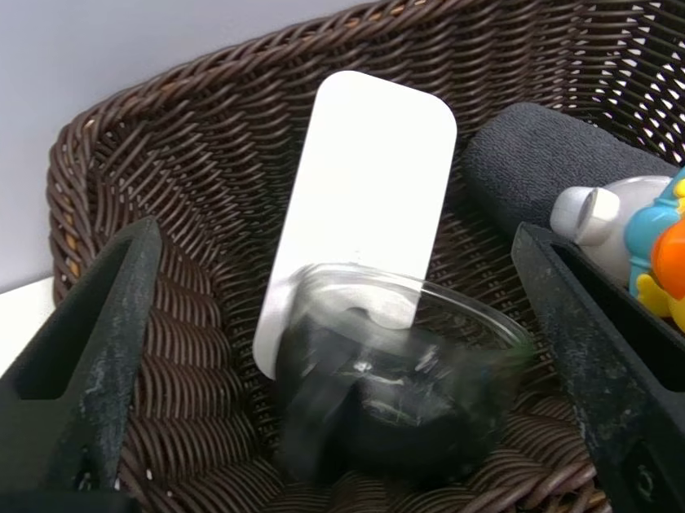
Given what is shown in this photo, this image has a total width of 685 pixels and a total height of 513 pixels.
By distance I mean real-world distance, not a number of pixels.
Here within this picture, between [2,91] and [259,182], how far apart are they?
12.1 centimetres

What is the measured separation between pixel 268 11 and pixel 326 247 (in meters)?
0.104

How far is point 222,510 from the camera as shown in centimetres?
16.5

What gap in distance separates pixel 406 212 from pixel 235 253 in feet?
0.367

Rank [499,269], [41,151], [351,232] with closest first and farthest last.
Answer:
[351,232]
[41,151]
[499,269]

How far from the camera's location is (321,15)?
0.226 meters

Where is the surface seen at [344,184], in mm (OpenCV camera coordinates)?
(0, -28, 207)

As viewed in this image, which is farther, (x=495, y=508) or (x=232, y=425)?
(x=232, y=425)

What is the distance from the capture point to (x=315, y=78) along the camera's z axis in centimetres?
23.0

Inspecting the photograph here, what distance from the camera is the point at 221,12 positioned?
209 millimetres

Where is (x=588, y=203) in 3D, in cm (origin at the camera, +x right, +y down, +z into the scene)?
(8.4, -1.9, 18.9)

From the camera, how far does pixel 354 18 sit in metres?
0.221

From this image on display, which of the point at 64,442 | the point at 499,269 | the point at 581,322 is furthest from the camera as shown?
the point at 499,269

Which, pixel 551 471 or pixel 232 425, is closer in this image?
pixel 551 471

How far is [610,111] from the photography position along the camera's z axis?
0.294 metres

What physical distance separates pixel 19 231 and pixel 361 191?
0.189m

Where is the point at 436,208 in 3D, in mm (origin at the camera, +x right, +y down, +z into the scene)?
(36, -19, 209)

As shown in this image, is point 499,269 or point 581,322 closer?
point 581,322

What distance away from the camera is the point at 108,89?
218 millimetres

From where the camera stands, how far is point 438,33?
234mm

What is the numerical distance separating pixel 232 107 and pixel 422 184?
0.091 m

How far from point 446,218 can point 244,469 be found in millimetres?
161

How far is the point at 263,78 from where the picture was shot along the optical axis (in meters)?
0.222
